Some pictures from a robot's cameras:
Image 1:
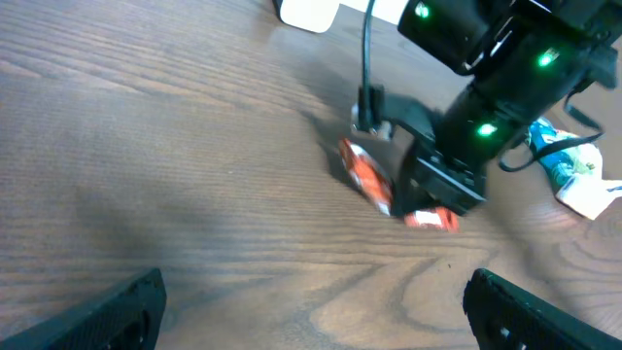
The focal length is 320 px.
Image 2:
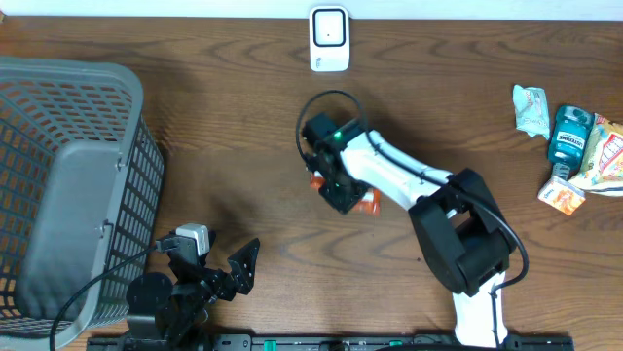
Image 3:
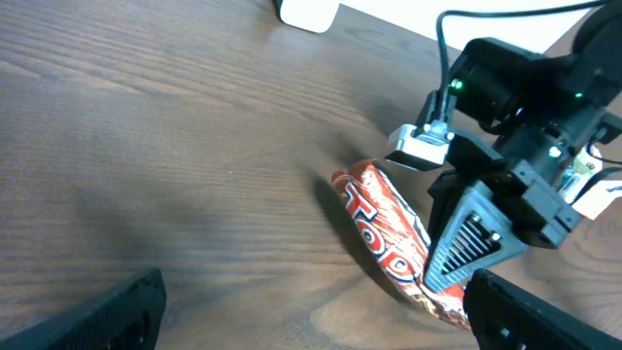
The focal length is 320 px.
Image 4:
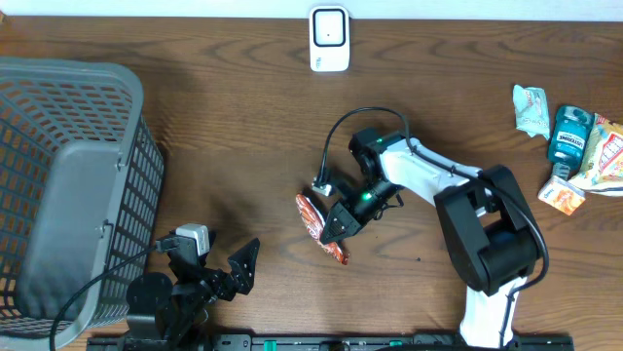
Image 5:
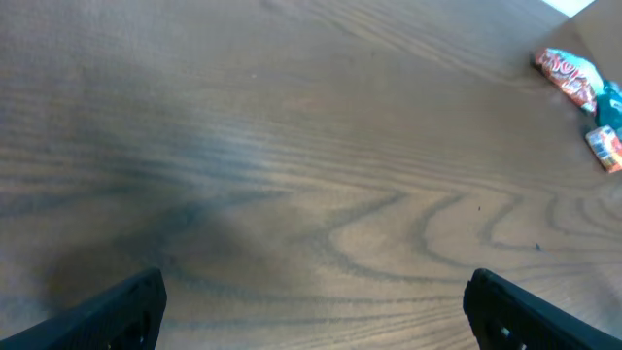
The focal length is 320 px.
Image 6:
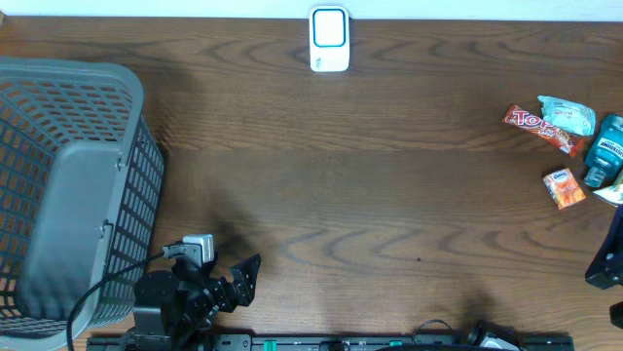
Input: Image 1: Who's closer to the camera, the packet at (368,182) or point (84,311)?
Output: point (84,311)
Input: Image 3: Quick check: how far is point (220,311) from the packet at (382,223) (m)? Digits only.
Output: 0.13
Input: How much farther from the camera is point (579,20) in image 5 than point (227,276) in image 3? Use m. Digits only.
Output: 0.61
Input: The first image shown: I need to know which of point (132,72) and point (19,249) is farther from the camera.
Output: point (132,72)
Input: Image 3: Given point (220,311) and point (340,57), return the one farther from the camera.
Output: point (340,57)
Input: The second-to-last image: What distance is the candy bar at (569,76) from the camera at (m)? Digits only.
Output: 0.56
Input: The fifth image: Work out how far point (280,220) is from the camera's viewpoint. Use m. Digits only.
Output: 0.22
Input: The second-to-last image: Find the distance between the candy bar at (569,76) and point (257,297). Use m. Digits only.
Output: 0.67
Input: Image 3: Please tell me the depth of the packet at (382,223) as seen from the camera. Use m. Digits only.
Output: 0.24
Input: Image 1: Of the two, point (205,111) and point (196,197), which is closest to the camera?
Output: point (196,197)
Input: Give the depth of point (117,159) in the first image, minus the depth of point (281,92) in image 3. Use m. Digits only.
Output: -0.14
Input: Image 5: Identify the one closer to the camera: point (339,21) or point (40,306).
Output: point (40,306)
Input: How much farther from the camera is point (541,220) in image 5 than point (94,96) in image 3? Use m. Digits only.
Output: 0.12
